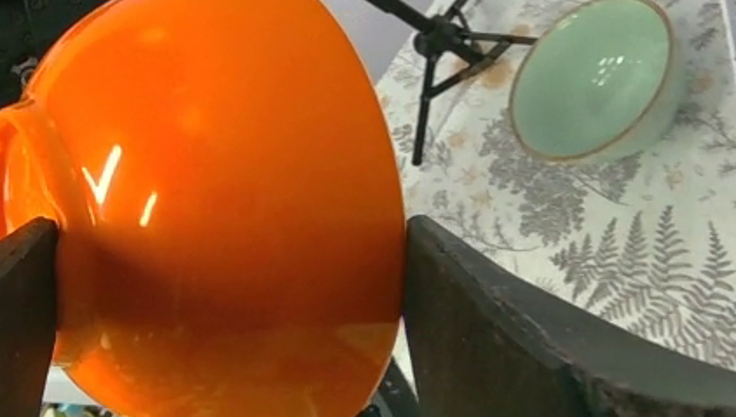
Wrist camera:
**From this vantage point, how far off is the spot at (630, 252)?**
51.8 cm.

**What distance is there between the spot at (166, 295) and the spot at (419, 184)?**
58.7 cm.

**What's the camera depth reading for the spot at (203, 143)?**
12.5 cm.

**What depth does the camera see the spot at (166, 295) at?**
12.5 cm.

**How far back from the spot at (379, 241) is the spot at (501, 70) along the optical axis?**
54.5 cm.

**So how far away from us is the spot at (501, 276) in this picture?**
11.3 cm.

